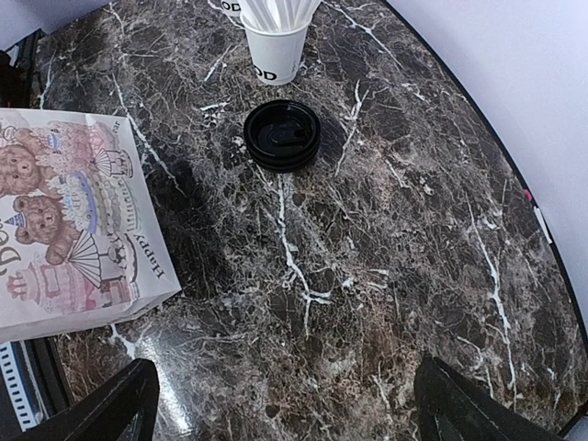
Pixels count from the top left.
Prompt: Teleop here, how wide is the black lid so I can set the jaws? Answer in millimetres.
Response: 86 mm

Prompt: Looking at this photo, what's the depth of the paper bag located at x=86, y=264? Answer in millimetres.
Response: 212 mm

